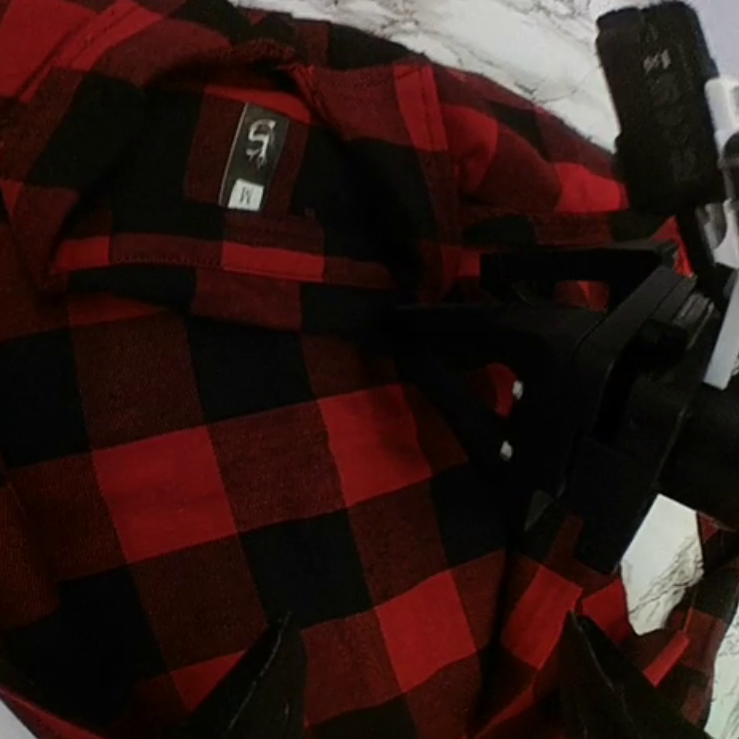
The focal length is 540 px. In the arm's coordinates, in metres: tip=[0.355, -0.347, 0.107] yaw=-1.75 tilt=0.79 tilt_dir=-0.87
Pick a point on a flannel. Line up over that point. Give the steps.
Flannel: at (160, 459)
Spot straight below the gripper: (283, 560)
Offset right in the image: about -0.042 m
Offset up in the image: about 0.034 m
Image right, in the arm's axes = (cos(yaw), sin(yaw)) = (cos(-1.75), sin(-1.75)) = (-0.178, -0.984)
Image up, in the arm's axes = (-sin(yaw), cos(yaw)) = (0.984, -0.178)
Move = offset right * image right + offset up * image up = -0.042 * (-0.178, -0.984) + 0.034 * (0.984, -0.178) = (0.041, 0.035) m
Target = tip + move = (0.355, -0.347) + (0.041, 0.035) = (0.396, -0.312) m
Length of the move = sqrt(0.041^2 + 0.035^2) = 0.054 m
Lined up already (within 0.02 m)? 0.054 >= 0.02, so no
